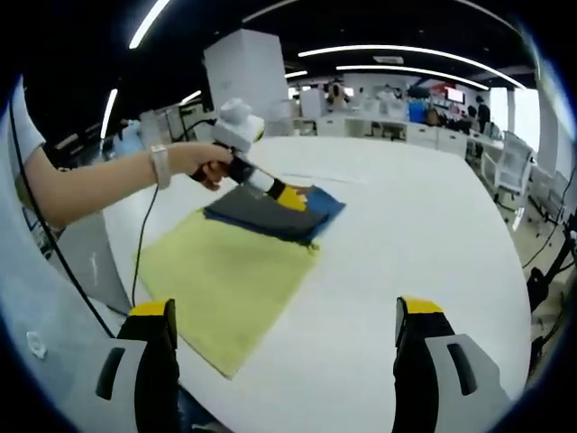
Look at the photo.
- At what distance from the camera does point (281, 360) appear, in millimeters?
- About 171 mm from the camera.
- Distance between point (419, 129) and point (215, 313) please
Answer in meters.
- Roughly 2.387 m in a straight line.
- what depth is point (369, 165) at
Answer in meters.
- That's 0.602 m.
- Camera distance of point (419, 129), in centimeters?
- That's 158.5 cm.
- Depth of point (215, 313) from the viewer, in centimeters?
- Looks like 23.3 cm.
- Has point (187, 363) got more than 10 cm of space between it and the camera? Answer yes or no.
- yes
